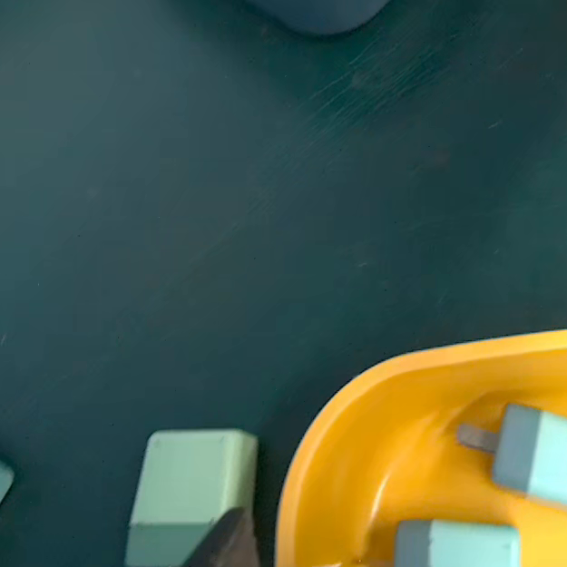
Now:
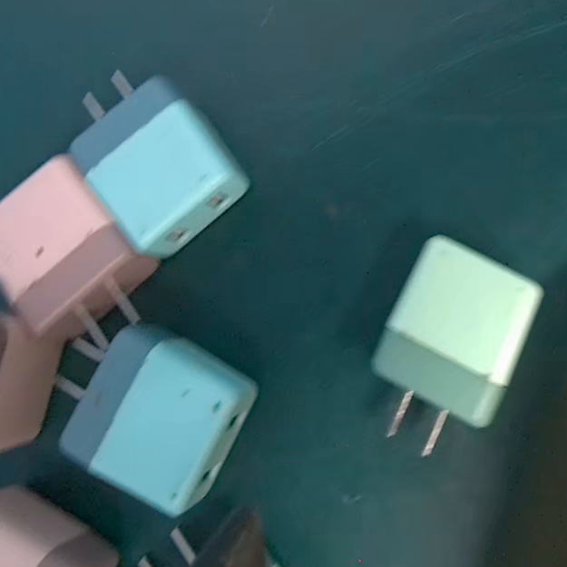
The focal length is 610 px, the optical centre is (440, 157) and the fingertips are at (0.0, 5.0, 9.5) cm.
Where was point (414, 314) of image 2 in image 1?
[145, 504]
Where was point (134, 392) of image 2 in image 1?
out of view
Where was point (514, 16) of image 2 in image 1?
[194, 239]
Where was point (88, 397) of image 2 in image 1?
out of view
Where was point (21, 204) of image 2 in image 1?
out of view
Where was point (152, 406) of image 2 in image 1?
out of view
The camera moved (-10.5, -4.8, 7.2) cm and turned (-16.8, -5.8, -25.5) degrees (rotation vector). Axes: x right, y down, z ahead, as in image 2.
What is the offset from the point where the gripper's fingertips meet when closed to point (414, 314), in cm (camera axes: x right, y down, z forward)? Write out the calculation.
In image 1: (145, 504)
Lens distortion: small
Without the rotation = (145, 504) rotated by (16.8, 5.8, 25.5) degrees = (169, 168)
Shift in x = 169 − 414 = -245 px
Pixels from centre = 169 − 440 = -271 px
Depth = (focal length × move right − pixels from centre × move ahead) ÷ shift = (610 × (-10.5) − (-271) × 7.2) ÷ (-245) = (-6405 − (-1951.2)) ÷ (-245) = -4453.8 ÷ (-245) = 18.2 cm
Right of the camera ≈ -0.8 cm
Down from the camera ≈ 4.4 cm
Offset = (right, down, depth) − fingertips = (-0.8, 4.4, 18.2) − (0.0, 5.0, 9.5) = (-0.8, -0.6, 8.7) cm
Is that point where the fingertips would close? no
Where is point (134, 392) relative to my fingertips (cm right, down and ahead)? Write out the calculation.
In image 1: out of view, so can't triangulate
Depth ≈ 18.8 cm
Right of the camera ≈ -9.4 cm
Down from the camera ≈ 6.7 cm
Offset = (right, down, depth) − fingertips = (-9.4, 6.7, 18.8) − (0.0, 5.0, 9.5) = (-9.4, 1.7, 9.3) cm
Is that point where the fingertips would close? no
